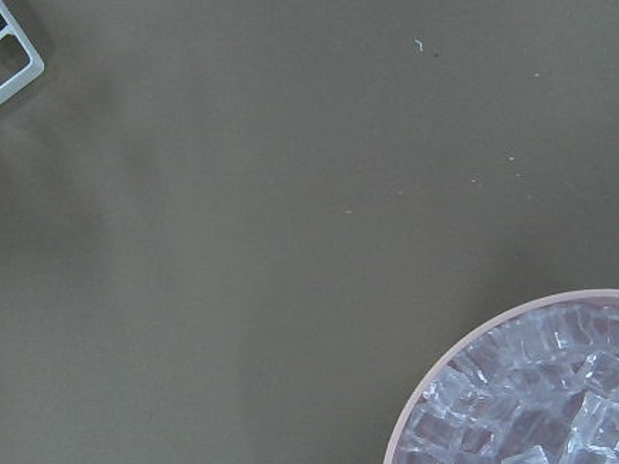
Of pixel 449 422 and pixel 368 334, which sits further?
pixel 368 334

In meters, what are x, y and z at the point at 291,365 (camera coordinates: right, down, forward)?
(-0.011, 0.080, 0.391)

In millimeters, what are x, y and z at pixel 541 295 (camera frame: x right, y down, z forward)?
(135, 37, 378)

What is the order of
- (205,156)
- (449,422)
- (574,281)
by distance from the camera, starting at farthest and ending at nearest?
(205,156) > (574,281) > (449,422)

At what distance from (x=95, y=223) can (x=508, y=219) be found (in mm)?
246

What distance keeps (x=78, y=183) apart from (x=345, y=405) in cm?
20.9

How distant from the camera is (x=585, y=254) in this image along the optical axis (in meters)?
0.376

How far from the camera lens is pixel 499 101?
383mm

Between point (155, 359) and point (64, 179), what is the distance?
12.3 cm

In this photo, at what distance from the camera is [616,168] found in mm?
375

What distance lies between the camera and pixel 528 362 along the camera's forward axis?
30.8cm

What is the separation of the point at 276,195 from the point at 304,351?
9.4 cm

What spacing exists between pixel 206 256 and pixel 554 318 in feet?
0.666

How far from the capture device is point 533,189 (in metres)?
0.379

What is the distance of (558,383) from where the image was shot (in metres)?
0.314

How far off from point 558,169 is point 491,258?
0.064 metres

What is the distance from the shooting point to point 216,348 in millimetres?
396

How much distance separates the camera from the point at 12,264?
0.411 metres

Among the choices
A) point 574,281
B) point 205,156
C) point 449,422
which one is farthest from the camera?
point 205,156

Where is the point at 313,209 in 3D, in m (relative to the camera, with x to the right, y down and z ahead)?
(0.002, -0.013, 0.393)

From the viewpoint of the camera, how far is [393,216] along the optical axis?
38.7 cm

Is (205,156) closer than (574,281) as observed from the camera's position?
No
